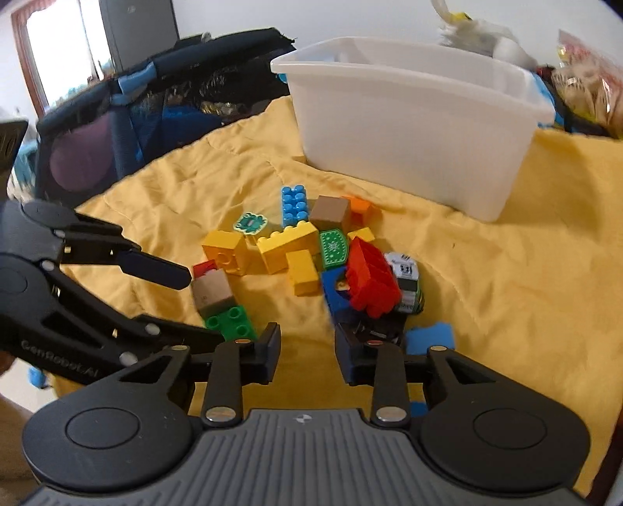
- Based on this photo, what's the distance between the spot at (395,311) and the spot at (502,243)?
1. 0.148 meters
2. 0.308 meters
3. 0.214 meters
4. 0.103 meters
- 1.
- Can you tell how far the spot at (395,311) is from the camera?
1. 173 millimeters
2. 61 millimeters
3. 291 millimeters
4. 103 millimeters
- 1.
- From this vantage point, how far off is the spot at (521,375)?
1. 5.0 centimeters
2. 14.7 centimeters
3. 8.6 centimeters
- 2.
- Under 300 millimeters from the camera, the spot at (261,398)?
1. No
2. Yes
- 2.
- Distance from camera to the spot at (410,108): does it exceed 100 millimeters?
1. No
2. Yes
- 2.
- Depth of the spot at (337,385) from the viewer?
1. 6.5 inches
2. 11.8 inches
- 1.
